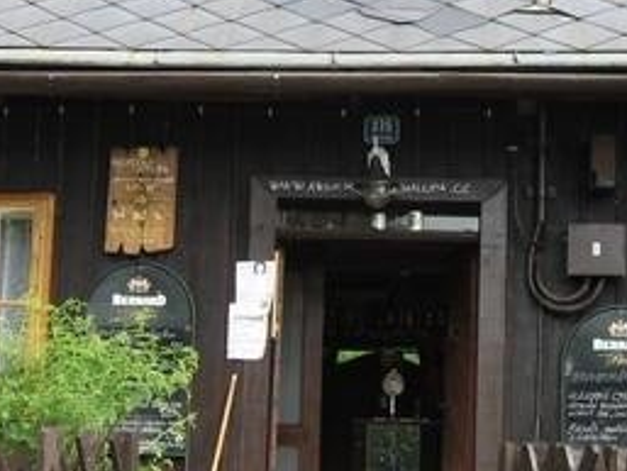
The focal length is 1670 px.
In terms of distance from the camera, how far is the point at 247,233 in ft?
32.2

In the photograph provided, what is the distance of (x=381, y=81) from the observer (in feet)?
30.7

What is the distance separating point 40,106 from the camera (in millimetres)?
10018

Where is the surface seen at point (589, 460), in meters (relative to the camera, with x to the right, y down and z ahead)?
(0.95, 0.77, 5.76)

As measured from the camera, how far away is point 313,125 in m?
9.85

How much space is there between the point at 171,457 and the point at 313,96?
2.25 meters

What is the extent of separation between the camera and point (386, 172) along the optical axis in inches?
381

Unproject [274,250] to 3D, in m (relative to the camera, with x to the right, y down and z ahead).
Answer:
(-0.23, 0.09, 9.78)

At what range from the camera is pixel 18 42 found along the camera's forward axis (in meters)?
9.92

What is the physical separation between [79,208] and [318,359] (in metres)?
1.88

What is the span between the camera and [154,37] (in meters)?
9.95

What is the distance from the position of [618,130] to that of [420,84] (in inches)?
48.0

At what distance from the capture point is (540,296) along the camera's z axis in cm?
957

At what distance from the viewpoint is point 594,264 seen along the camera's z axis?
9.47 m

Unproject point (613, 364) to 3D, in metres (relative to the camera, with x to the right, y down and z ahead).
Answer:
(1.70, 0.73, 9.46)

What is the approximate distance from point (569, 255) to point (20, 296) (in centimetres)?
324

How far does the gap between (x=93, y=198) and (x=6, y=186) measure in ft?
1.77

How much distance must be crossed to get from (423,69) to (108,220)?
6.74 ft
